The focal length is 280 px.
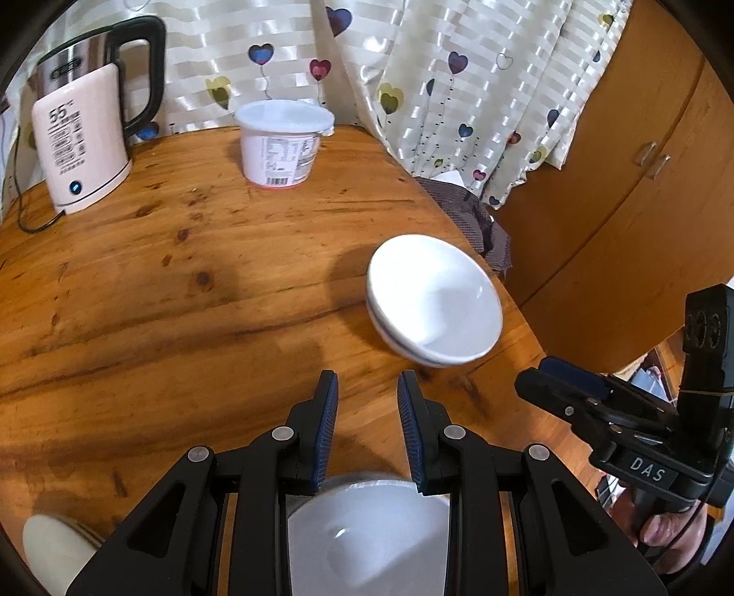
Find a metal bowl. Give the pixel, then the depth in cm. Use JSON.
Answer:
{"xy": [367, 541], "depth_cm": 12.7}

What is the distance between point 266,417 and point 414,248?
173mm

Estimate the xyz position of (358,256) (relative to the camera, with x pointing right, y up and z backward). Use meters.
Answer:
(-0.007, 0.051, -0.282)

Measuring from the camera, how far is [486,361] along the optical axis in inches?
10.03

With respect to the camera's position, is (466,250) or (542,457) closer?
(542,457)

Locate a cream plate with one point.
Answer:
[55,543]

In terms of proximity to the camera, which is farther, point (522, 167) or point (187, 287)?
point (522, 167)

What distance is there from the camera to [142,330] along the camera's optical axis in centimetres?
17.4

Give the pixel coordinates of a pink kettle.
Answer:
(80, 138)

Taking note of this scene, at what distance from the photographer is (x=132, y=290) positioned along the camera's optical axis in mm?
187

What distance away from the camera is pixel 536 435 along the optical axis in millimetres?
223

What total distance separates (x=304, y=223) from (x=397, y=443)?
0.231 m

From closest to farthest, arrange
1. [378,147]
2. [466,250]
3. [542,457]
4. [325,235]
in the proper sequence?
[542,457] → [325,235] → [466,250] → [378,147]

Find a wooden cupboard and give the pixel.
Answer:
(620,184)

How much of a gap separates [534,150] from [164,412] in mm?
957

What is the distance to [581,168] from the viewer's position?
0.589 metres

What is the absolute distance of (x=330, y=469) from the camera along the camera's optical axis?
0.548 feet

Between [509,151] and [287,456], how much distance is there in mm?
915

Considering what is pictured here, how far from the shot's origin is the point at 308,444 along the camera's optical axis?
0.253ft

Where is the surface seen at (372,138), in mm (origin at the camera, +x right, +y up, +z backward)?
(15, 330, -481)

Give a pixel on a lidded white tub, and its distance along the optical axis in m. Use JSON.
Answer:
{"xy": [282, 145], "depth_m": 0.255}

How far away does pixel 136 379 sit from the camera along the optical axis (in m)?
0.154
